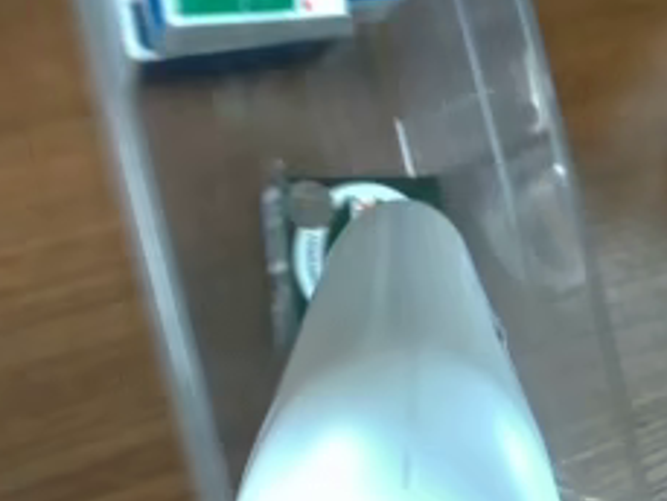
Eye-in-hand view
Relative to the camera, the spot at (249, 123) sits at a depth of 36.4 centimeters.
Relative to the camera, the spot at (412, 21) sits at a depth of 39.0 centimeters.
Relative to the camera, the spot at (621, 27) sits at a depth of 42.1 centimeters.
